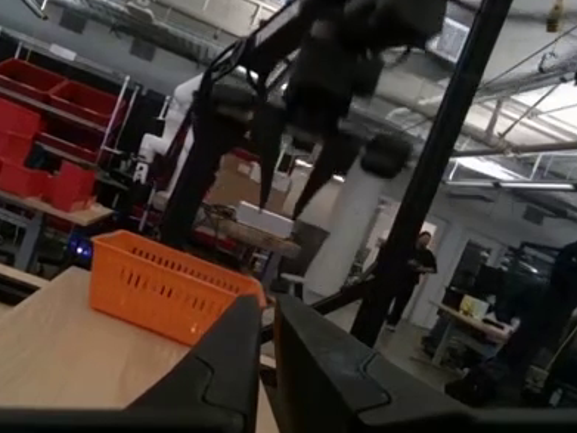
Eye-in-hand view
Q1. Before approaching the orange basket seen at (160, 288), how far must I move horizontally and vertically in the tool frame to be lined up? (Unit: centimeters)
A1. Go 6.7 centimeters left and 12.2 centimeters down.

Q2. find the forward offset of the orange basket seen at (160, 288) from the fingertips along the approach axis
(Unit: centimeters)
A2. 26.4 centimeters or so.

